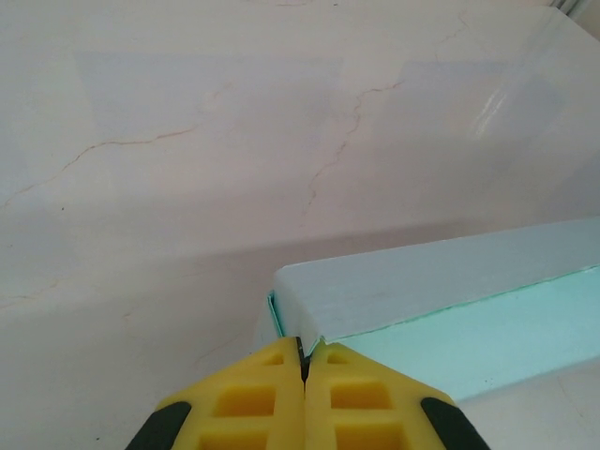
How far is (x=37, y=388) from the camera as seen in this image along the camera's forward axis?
166 millimetres

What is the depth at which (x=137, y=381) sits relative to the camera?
176 millimetres

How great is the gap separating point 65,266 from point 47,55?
8.05 inches

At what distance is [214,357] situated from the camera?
0.19 m

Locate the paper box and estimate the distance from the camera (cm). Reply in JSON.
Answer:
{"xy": [441, 281], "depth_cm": 10.4}

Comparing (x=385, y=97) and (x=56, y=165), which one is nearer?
(x=56, y=165)

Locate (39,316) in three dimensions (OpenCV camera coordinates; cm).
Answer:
(-13.1, 4.6, 18.4)

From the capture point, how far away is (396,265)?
110mm

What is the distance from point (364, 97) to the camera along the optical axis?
1.159 feet

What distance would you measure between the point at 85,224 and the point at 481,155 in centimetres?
32.3

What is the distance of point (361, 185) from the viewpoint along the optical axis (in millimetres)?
283

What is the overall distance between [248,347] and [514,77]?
45.1 cm

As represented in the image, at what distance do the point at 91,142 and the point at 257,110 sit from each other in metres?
0.13

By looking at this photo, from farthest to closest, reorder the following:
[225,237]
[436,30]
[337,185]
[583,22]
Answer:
1. [583,22]
2. [436,30]
3. [337,185]
4. [225,237]

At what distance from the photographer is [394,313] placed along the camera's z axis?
9.1cm

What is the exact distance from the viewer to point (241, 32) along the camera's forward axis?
0.38 m

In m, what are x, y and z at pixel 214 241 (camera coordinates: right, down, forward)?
(-0.054, 0.011, 0.229)

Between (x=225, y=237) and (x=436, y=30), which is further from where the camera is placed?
(x=436, y=30)
